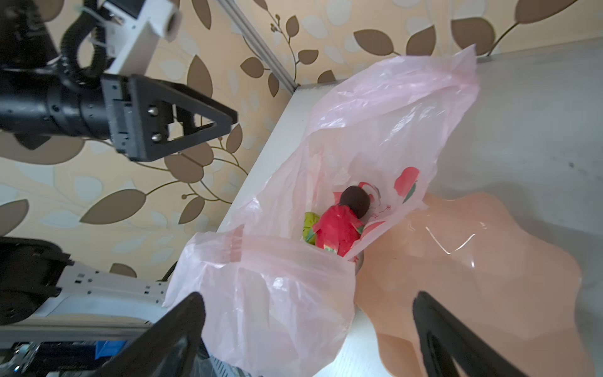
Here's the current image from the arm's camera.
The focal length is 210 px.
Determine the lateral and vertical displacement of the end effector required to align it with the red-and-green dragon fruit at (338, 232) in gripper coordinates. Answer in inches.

2.2 inches right, 5.8 inches down

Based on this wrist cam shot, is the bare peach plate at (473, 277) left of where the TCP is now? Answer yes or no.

no

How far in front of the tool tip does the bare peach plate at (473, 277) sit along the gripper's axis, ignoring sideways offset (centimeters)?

15.8 centimeters

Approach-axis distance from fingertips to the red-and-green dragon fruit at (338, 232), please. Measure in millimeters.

237 millimeters

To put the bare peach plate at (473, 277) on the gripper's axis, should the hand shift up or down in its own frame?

down

